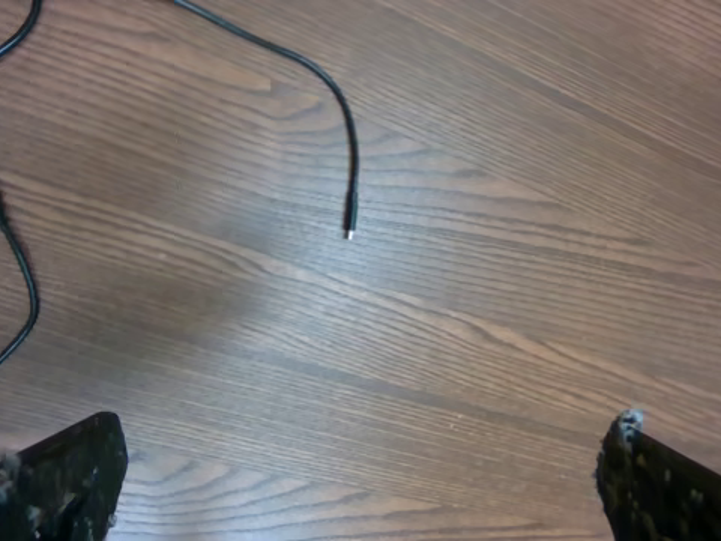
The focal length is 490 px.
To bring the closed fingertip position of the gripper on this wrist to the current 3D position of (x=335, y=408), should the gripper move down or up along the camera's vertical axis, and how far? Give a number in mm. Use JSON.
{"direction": "down", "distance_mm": 76}

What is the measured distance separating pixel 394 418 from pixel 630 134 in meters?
0.34

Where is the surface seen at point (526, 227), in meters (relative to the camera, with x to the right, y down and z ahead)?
(0.145, -0.037, 0.424)

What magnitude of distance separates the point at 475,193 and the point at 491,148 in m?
0.04

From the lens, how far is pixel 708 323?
0.49 m

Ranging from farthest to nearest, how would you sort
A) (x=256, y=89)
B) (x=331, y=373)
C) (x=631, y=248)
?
(x=631, y=248) → (x=331, y=373) → (x=256, y=89)

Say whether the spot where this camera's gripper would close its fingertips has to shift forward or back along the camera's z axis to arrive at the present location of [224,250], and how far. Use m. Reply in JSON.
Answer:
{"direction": "forward", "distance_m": 0.262}

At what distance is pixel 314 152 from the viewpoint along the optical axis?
37.0 centimetres

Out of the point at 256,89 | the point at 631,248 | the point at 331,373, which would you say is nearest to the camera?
the point at 256,89

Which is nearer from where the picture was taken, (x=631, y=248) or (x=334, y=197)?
(x=334, y=197)

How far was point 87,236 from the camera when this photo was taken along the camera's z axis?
1.092ft

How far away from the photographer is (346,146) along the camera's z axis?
376mm

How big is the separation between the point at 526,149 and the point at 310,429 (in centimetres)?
29.5

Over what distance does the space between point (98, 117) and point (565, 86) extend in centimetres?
37.4

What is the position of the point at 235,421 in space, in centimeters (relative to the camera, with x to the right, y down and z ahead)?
(-9.4, 11.4, 36.8)

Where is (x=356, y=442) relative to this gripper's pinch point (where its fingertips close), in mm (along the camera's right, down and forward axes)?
(-3, 106, 300)

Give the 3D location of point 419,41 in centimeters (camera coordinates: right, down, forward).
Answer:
(4.7, -18.2, 38.6)

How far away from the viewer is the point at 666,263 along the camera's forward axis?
0.47 meters

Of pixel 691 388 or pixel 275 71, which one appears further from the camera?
pixel 691 388

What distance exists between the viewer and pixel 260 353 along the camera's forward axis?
370mm

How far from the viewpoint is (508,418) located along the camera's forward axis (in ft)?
1.42

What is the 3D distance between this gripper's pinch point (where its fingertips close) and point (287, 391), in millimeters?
294

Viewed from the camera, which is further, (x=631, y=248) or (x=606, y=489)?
(x=631, y=248)

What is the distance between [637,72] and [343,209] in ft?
1.02

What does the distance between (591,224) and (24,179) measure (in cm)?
44.8

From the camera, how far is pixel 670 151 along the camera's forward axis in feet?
1.51

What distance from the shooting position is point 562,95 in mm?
425
